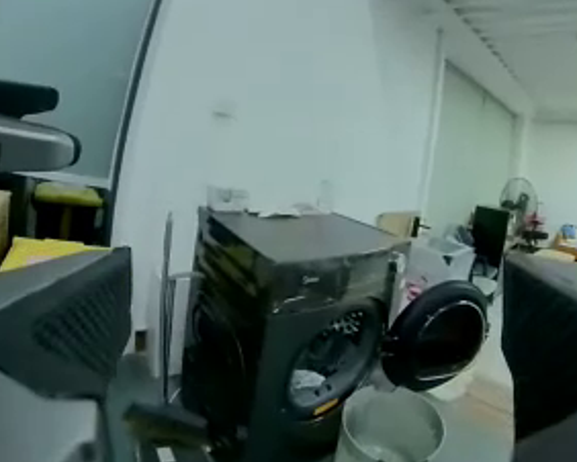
Q1. Which lies at a shorter distance from the camera: point (481,283) or point (252,166)?
A1. point (252,166)

Q2. What depth does the camera see point (189,213) at, in metres?
A2. 1.42 metres

Q3. ok so point (357,295) and point (142,62), which one is further away from the camera in this shot
A3. point (142,62)

